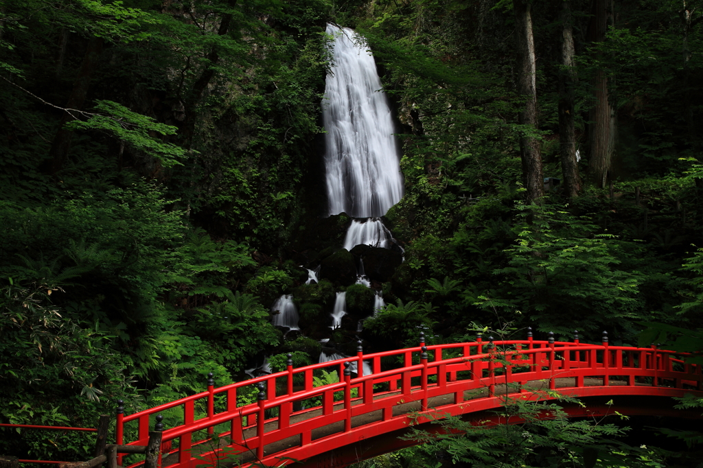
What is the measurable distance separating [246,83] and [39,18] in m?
9.69

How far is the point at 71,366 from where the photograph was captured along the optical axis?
5.85m

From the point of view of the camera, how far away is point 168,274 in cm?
891

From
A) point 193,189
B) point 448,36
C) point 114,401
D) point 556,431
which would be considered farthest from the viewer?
point 448,36

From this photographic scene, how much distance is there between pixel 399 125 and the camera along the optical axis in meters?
20.8

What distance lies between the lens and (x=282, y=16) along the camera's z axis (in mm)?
13625

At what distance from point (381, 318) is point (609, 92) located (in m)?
10.5

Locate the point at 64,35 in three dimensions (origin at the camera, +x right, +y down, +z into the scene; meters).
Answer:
(-8.75, -6.07, 12.71)

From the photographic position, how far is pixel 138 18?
10.2m

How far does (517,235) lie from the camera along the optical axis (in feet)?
37.4

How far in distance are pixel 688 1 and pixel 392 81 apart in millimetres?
11596

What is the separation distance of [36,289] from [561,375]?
8.60 metres

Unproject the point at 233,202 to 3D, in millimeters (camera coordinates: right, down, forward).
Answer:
(-4857, -1309, 17078)

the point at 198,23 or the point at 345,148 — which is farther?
the point at 345,148

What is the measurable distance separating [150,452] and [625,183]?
47.8 feet

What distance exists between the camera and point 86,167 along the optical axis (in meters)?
11.2

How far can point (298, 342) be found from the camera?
40.3 feet

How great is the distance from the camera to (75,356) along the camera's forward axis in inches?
236

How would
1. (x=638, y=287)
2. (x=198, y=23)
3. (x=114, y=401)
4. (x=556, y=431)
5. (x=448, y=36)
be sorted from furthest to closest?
1. (x=448, y=36)
2. (x=198, y=23)
3. (x=638, y=287)
4. (x=114, y=401)
5. (x=556, y=431)

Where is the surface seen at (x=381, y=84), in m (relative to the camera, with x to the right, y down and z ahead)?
(1.58, -7.88, 21.97)

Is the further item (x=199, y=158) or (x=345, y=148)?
(x=345, y=148)

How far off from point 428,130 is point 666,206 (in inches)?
315

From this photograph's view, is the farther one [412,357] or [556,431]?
[412,357]
